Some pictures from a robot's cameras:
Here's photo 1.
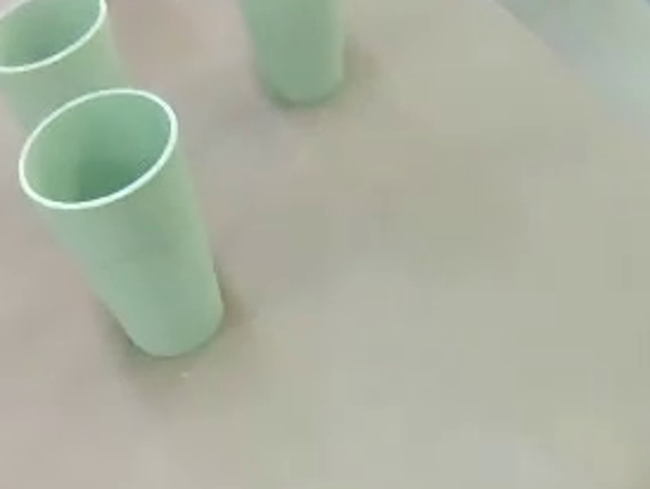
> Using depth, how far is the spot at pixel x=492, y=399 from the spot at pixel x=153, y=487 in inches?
8.3
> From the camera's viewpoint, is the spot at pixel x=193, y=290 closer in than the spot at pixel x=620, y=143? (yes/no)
Yes
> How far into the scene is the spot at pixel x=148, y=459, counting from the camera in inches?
19.6
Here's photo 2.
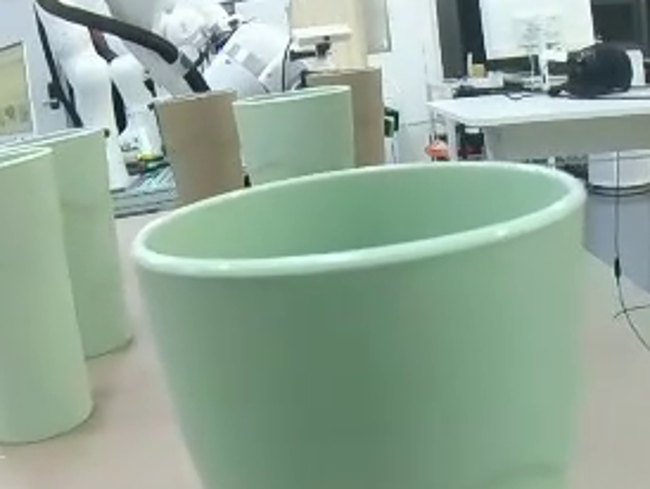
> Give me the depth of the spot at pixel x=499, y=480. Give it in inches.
5.6
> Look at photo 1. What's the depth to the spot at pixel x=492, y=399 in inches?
19.4
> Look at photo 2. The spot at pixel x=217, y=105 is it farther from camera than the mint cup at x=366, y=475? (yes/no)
Yes
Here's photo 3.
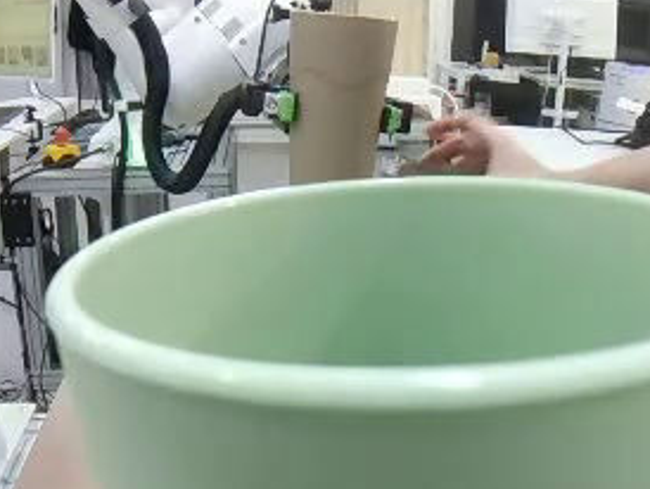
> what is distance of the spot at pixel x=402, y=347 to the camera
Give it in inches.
4.8
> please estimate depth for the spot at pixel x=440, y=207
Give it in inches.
4.7
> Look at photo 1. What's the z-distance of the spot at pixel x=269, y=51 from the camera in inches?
25.2
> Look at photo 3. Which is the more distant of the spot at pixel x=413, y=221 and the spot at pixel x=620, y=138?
spot at pixel x=620, y=138
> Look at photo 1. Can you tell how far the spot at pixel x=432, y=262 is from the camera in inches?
22.2
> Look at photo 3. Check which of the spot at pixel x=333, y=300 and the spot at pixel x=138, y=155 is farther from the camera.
spot at pixel x=138, y=155
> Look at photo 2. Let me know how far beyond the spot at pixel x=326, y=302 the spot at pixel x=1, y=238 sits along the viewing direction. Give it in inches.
12.2
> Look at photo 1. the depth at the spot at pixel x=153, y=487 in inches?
19.1
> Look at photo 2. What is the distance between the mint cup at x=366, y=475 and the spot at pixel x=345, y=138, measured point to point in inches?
19.2
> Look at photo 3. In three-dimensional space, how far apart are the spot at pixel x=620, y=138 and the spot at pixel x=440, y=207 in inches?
85.9
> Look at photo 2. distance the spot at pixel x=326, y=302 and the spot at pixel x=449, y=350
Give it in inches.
0.8
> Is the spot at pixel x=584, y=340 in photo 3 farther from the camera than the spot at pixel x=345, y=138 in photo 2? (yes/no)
No
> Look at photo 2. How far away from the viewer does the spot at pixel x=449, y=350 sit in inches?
5.1
